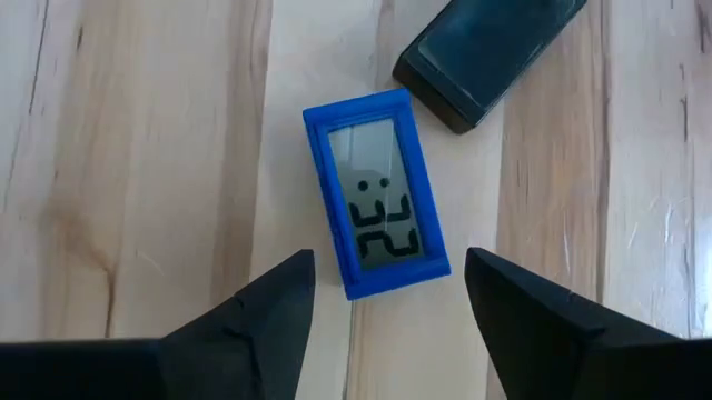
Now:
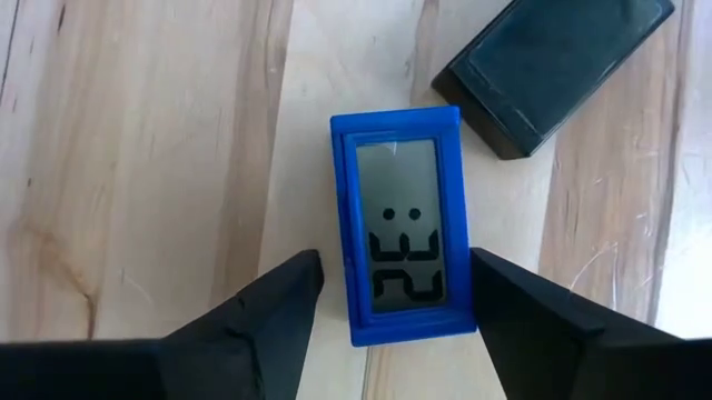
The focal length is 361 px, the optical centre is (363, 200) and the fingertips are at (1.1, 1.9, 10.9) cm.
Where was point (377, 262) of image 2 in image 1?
[359, 227]
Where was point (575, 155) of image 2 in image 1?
[521, 128]
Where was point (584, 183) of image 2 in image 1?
[531, 152]
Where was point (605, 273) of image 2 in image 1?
[557, 231]
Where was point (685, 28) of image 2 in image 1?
[606, 17]
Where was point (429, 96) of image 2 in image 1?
[390, 84]
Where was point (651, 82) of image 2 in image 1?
[581, 63]
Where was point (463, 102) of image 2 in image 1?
[416, 86]
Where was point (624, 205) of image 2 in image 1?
[568, 169]
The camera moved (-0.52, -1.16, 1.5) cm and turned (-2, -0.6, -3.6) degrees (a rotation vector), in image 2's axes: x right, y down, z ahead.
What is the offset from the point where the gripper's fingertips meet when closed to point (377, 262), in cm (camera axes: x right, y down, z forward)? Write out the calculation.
Same point in image 1: (359, 227)
Lens distortion: small
Without the rotation = (359, 227) rotated by (2, 0.6, 3.6) degrees = (361, 214)
Shift in y = 214 - 262 = -48 px
Pixels from centre = 214 - 200 = 14 px
Depth = (focal length * move down - pixels from centre * move ahead) / shift = (361 * (-1.16) - 14 * 1.5) / (-48) = (-418.76 - 21) / (-48) = -439.76 / (-48) = 9.2 cm
Right of the camera = (x - centre x) * depth / focal length = (377 - 363) * 9.2 / 361 = 0.4 cm
Down from the camera = (y - centre y) * depth / focal length = (262 - 200) * 9.2 / 361 = 1.6 cm
Offset = (right, down, depth) - fingertips = (0.4, 1.6, 9.2) - (1.1, 1.9, 10.9) = (-0.7, -0.3, -1.7) cm
Would the fingertips close on that exact spot? yes
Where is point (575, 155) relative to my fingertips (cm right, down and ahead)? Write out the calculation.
Same point in image 1: (521, 128)
Lens distortion: small
Without the rotation = (521, 128) rotated by (2, 0.6, 3.6) degrees = (531, 125)
Shift in x = 531 - 575 = -44 px
Pixels from centre = 531 - 363 = 168 px
Depth = (focal length * move right - pixels from centre * move ahead) / shift = (361 * (-0.52) - 168 * 1.5) / (-44) = (-187.72 - 252) / (-44) = -439.72 / (-44) = 10.0 cm
Right of the camera = (x - centre x) * depth / focal length = (575 - 363) * 10.0 / 361 = 5.9 cm
Down from the camera = (y - centre y) * depth / focal length = (155 - 200) * 10.0 / 361 = -1.2 cm
Offset = (right, down, depth) - fingertips = (5.9, -1.2, 10.0) - (1.1, 1.9, 10.9) = (4.8, -3.1, -0.9) cm
Would the fingertips close on that exact spot? no
